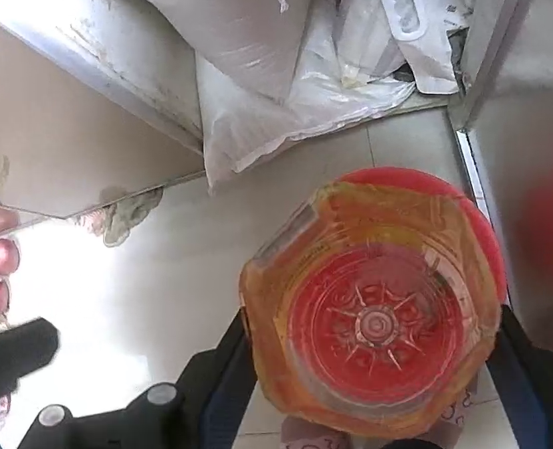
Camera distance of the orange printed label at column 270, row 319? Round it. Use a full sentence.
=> The picture puts the orange printed label at column 270, row 319 at a depth of 4 in.
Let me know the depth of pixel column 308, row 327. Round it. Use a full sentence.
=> From the viewpoint of this photo, pixel column 308, row 327 is 4 in away.
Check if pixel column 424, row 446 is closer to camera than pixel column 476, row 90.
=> no
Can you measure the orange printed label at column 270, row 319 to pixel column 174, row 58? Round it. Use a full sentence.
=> The estimated distance from pixel column 174, row 58 to the orange printed label at column 270, row 319 is 18 in.
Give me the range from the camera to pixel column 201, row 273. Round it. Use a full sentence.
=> Pixel column 201, row 273 has a depth from the camera of 26 in.
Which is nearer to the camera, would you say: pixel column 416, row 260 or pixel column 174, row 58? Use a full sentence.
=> Of pixel column 416, row 260 and pixel column 174, row 58, the lower depth value goes to pixel column 416, row 260.
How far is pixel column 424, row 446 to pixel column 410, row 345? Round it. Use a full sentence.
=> The distance from pixel column 424, row 446 to pixel column 410, row 345 is 20 in.
